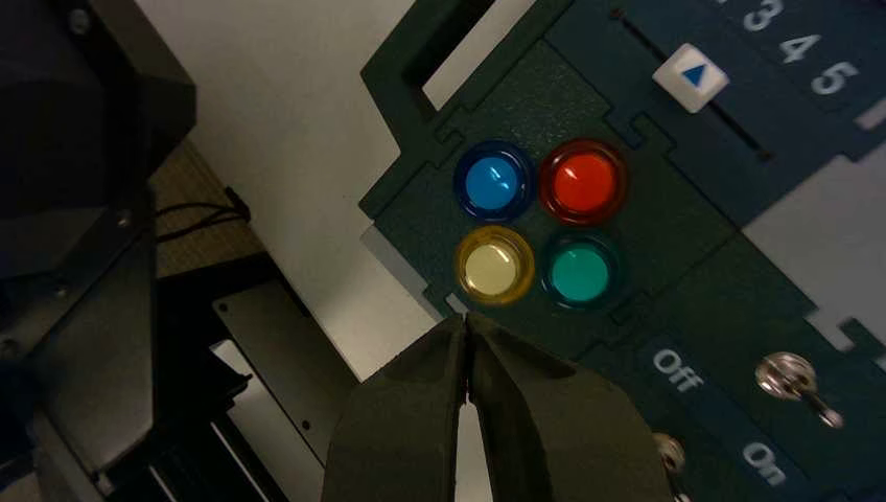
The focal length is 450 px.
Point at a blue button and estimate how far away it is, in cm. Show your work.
Pixel: (490, 182)
Endpoints: (465, 183), (517, 183)
Span in pixels = 517 - 465 = 52 px
Real span ≈ 1.9 cm
Distance from the camera = focal length × real span / span in pixels = 450 × 1.9 / 52 = 16.4 cm
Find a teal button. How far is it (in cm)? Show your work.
Pixel: (580, 271)
Endpoints: (553, 286), (605, 260)
Span in pixels = √((605 - 553)² + (286 - 260)²) = 58 px
Real span ≈ 2.0 cm
Distance from the camera = focal length × real span / span in pixels = 450 × 2.0 / 58 = 15.5 cm
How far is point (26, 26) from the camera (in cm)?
17.8
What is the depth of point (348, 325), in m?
0.30
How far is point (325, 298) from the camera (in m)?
0.30
